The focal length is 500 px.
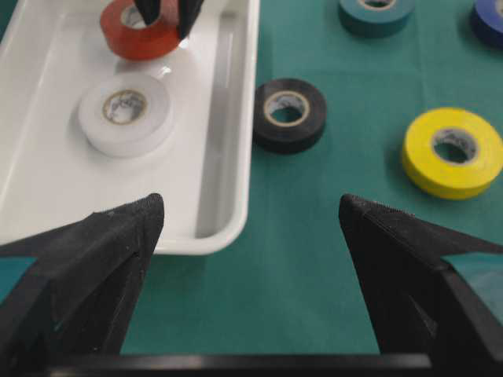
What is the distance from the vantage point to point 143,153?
415 millimetres

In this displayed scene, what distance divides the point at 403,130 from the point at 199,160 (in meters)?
0.172

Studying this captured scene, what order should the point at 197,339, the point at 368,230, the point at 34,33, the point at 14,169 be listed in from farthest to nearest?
the point at 34,33 > the point at 14,169 > the point at 197,339 > the point at 368,230

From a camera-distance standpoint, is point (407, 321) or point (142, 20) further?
point (142, 20)

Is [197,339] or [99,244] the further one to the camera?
[197,339]

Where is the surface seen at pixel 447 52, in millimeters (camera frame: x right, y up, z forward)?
(186, 121, 457)

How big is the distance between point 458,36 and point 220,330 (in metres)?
0.345

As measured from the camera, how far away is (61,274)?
9.3 centimetres

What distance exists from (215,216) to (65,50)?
0.778ft

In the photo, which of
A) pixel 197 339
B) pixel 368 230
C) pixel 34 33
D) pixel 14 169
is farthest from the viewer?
pixel 34 33

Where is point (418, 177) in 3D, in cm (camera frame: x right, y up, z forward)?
(13.3, 0.6, 38.2)

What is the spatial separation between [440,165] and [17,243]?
1.103ft

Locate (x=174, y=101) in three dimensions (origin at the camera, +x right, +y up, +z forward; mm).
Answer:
(-63, 75, 446)

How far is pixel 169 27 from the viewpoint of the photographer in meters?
0.437

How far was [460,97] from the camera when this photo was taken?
43.1 centimetres

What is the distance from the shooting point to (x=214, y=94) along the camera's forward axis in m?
0.447

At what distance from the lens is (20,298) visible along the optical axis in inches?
3.50

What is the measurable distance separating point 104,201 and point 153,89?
103 millimetres

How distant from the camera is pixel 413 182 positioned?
39.3cm

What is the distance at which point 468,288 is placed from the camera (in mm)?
91

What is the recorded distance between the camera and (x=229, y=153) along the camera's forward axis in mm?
400

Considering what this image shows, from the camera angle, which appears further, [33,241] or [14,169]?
[14,169]

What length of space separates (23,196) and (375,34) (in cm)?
34.3
